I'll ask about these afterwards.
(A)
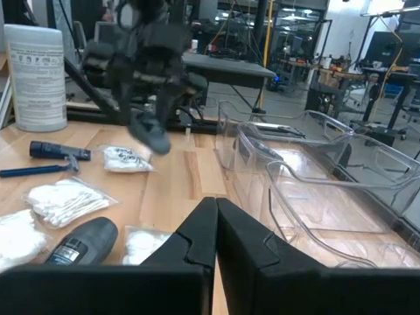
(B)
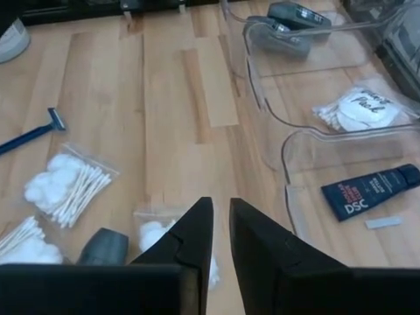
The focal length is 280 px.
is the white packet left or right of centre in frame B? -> right
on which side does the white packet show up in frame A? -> left
